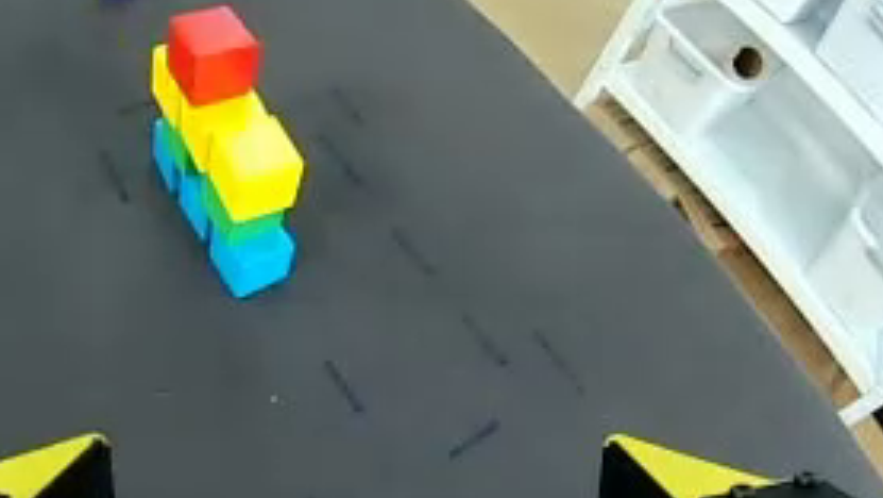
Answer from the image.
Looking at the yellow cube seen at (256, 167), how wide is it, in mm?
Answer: 39 millimeters
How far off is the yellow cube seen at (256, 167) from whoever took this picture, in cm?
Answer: 27.7 centimeters
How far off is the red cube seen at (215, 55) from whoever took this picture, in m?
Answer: 0.269 meters
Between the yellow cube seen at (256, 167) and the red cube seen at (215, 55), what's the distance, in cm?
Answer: 5.0 centimeters
